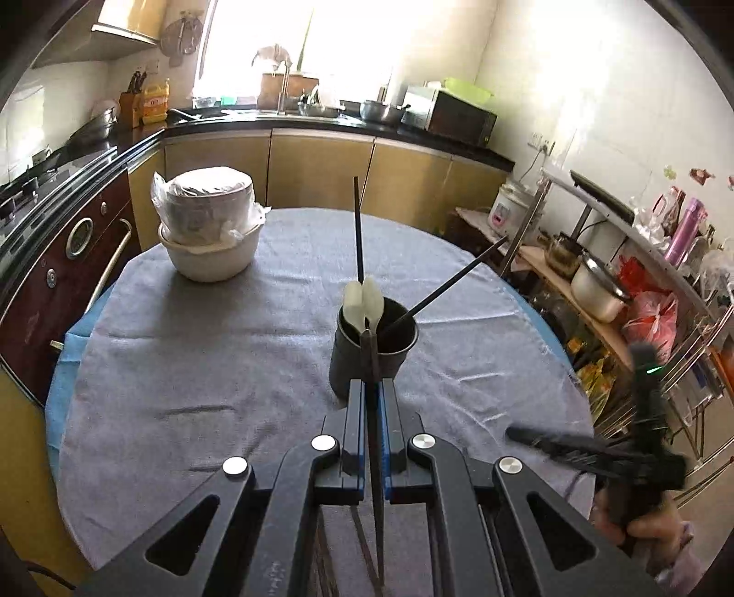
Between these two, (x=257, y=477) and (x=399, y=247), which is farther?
(x=399, y=247)

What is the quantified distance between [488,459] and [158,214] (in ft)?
1.817

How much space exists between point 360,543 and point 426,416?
169 millimetres

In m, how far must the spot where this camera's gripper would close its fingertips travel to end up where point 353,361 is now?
0.136

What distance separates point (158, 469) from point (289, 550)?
0.272m

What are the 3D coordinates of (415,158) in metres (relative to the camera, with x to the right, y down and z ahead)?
(0.222, -0.709, 1.119)

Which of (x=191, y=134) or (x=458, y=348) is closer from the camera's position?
(x=458, y=348)

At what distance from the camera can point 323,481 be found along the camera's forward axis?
0.216ft

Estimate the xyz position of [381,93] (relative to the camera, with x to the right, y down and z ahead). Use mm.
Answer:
(91, -1364, 1338)

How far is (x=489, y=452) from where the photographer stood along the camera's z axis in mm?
296

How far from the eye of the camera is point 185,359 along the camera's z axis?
0.971 ft

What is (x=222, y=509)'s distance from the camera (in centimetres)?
4.9

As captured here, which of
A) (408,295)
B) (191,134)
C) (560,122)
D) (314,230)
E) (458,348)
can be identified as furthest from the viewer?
(560,122)

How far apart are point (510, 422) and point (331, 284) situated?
34.6 centimetres

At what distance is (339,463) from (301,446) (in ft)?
0.040

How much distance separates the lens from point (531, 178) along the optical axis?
118.5 centimetres

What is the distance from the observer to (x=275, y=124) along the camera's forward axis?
823 mm

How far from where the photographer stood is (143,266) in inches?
15.20

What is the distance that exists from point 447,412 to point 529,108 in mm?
1664

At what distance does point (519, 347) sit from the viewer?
1.469ft

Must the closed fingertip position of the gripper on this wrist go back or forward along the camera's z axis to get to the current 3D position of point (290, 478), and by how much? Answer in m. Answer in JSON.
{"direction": "back", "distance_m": 0.068}

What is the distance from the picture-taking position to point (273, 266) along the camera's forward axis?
462 mm

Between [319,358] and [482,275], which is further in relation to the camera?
[482,275]

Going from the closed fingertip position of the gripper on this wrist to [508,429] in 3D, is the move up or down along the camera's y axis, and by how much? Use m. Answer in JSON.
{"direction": "down", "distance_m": 0.074}

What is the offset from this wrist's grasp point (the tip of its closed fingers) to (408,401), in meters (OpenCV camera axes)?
(0.051, 0.069, 0.200)

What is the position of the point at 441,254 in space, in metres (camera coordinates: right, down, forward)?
(0.172, -0.140, 0.621)

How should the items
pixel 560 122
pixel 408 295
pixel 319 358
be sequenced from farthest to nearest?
pixel 560 122
pixel 408 295
pixel 319 358
